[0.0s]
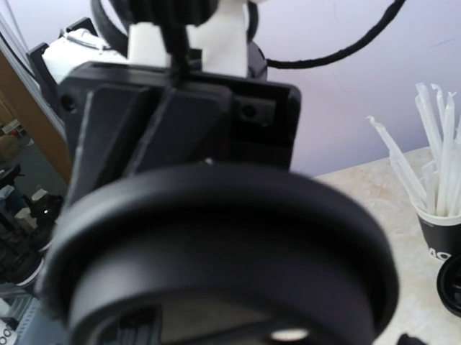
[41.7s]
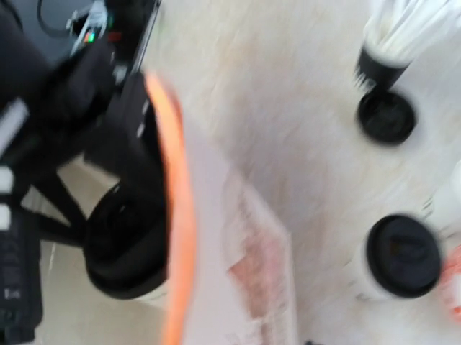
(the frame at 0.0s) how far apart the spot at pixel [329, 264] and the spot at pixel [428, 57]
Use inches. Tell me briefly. I get 26.6 inches.
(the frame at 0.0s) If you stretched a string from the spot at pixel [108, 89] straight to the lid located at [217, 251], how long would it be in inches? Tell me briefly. It's about 3.3 inches.
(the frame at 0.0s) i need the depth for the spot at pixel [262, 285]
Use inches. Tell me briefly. About 2.2 inches from the camera.
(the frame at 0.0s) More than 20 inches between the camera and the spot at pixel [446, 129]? Nope.
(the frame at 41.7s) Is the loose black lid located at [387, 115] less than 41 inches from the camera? Yep.
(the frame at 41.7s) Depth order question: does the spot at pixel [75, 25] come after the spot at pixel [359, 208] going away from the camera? Yep.
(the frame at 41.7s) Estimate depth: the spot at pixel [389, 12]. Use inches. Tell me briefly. 18.1 inches.
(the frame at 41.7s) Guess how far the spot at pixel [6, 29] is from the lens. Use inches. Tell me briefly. 5.8 inches.
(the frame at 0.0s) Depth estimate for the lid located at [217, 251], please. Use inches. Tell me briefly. About 2.3 inches.
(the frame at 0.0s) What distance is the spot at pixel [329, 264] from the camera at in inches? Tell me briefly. Roughly 2.5 inches.
